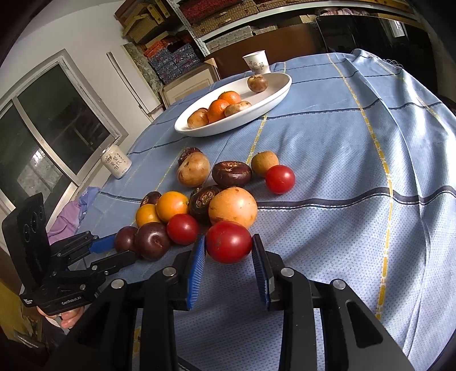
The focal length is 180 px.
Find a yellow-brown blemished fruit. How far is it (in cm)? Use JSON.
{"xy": [265, 160], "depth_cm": 17.0}
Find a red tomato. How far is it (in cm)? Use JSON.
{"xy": [228, 241], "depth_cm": 10.9}
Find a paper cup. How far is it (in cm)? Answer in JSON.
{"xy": [257, 61], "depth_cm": 40.4}
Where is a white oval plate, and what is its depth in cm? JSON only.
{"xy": [265, 101], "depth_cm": 22.3}
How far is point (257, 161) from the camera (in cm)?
17.4
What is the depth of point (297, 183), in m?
0.160
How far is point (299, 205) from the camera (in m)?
0.143
